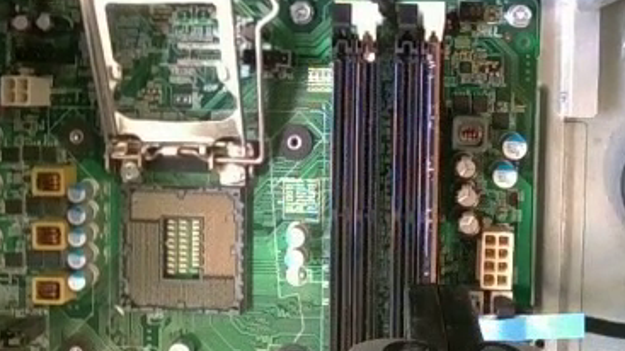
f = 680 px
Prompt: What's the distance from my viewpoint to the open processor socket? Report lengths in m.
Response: 0.229 metres.

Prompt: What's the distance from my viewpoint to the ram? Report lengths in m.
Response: 0.214 metres.

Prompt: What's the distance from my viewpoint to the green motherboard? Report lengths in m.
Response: 0.232 metres.

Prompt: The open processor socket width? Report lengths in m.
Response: 0.040 metres.

